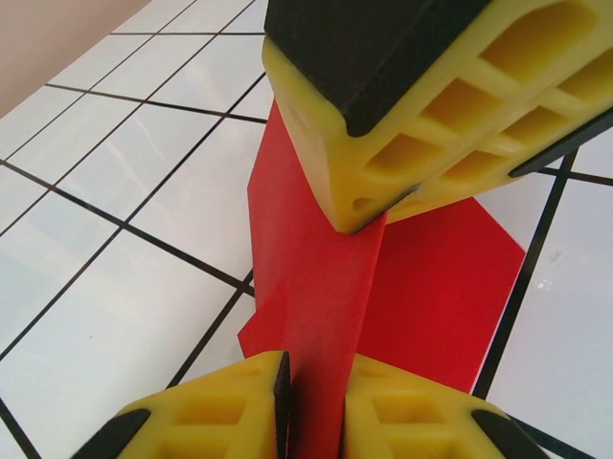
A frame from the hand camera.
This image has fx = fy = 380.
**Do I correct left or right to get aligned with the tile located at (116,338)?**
Left.

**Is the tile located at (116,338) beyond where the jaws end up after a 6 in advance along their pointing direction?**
Nope

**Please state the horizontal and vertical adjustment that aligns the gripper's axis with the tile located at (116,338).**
Left by 3.5 in; down by 1.9 in.

